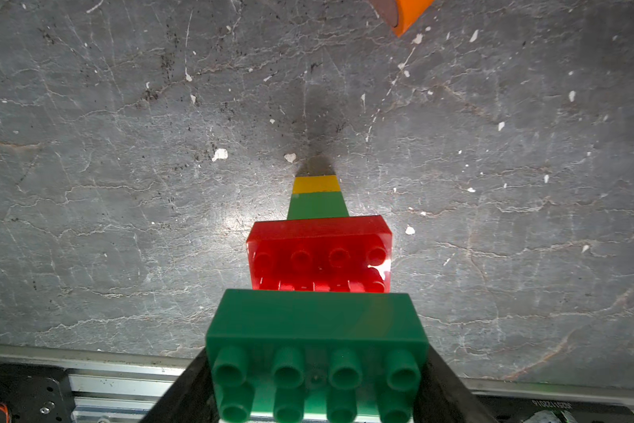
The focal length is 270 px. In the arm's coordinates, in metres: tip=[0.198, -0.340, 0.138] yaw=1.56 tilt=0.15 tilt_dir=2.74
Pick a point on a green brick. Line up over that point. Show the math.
Green brick: pixel (327, 354)
Where the gripper would land: (317, 360)
Error right in the picture ≈ 0.002 m
Error up in the picture ≈ 0.018 m
Picture right, in the arm's axes = (cos(yaw), sin(yaw)) = (cos(1.56), sin(1.56)) = (0.011, 1.000)
Picture up, in the arm's axes = (-sin(yaw), cos(yaw)) = (-1.000, 0.011)
Move = error right × picture right + error up × picture up = 0.002 × (0.011, 1.000) + 0.018 × (-1.000, 0.011) = (-0.018, 0.002) m
Goal = tip + move = (0.198, -0.340) + (-0.018, 0.002) = (0.180, -0.338) m
Distance to move = √((-0.018)² + 0.002²) = 0.018 m
Lined up to begin with (within 0.02 m)? 0.018 < 0.02, so yes
